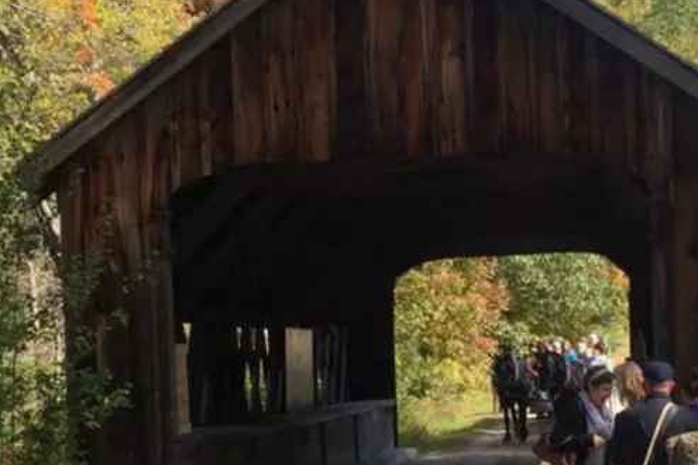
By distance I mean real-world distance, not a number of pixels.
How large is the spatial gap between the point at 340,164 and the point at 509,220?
8.94 m

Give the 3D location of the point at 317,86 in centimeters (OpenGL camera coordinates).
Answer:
(-26, 123, -1065)

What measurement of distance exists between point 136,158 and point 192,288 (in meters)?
3.16

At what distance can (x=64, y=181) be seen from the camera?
1088 centimetres

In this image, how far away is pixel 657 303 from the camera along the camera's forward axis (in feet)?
33.7

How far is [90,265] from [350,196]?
689cm

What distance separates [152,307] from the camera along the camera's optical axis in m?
10.8

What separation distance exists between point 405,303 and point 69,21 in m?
17.0

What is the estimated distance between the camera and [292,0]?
35.0ft

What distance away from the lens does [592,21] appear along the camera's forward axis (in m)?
9.99

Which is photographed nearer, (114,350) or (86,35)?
(114,350)

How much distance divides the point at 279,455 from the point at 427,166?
15.3ft

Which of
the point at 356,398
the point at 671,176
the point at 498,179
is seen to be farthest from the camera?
the point at 356,398

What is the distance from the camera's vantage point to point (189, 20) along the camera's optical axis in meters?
23.4

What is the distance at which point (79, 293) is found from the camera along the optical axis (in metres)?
9.79

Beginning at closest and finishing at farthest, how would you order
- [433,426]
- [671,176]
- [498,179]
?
[671,176]
[498,179]
[433,426]

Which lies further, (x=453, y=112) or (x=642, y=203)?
(x=642, y=203)

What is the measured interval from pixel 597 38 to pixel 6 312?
16.8 feet

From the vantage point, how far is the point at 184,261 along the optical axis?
13149 millimetres

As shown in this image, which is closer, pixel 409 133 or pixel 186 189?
pixel 409 133

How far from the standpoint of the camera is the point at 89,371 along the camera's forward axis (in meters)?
10.4

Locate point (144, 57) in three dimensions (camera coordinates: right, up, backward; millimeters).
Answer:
(-3141, 2693, -19294)

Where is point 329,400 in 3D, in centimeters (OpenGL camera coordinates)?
(-33, -279, -2074)
